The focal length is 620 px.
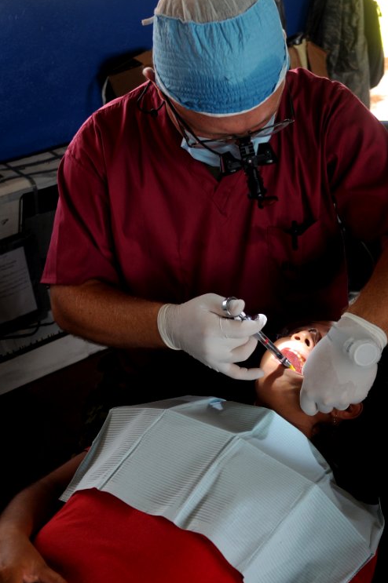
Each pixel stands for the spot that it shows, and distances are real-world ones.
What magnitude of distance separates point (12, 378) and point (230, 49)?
1.97 m

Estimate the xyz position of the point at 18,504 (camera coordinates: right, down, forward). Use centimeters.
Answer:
(-37, 46, 132)

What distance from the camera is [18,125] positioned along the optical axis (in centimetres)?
267

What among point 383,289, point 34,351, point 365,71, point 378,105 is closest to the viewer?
point 383,289

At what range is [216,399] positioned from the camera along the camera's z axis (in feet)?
4.87

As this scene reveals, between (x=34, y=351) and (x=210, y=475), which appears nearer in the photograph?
(x=210, y=475)

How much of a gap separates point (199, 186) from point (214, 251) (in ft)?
0.55

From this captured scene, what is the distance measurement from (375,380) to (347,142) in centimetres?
57

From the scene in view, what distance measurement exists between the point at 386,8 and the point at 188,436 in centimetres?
741

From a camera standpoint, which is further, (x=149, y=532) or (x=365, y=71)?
(x=365, y=71)

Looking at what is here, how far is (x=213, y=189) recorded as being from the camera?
1.52 meters

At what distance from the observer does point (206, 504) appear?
121 centimetres

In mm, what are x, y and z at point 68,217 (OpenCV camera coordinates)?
(-307, -180, 1553)

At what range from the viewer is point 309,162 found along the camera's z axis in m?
1.52

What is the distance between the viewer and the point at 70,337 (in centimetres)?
290

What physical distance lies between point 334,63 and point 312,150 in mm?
2299

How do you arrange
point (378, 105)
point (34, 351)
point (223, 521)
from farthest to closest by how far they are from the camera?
point (378, 105), point (34, 351), point (223, 521)

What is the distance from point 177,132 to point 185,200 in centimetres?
16

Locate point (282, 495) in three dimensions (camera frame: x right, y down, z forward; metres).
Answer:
(0.18, 0.41, 1.22)

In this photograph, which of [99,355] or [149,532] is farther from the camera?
[99,355]

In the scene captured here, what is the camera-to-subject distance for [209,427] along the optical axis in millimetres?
1345

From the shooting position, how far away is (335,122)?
1.49 m

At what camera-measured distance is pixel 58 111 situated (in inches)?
109
